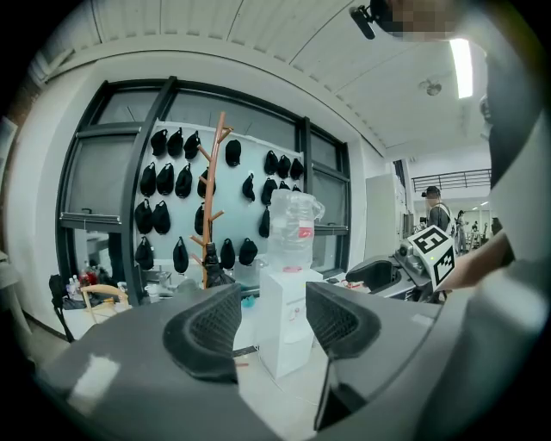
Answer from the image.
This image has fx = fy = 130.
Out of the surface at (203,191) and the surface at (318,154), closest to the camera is the surface at (203,191).
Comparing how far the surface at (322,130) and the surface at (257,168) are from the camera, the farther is the surface at (322,130).
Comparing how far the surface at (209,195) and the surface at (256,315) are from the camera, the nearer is the surface at (209,195).
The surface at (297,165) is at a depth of 141 cm.
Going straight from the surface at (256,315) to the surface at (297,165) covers 156 cm.
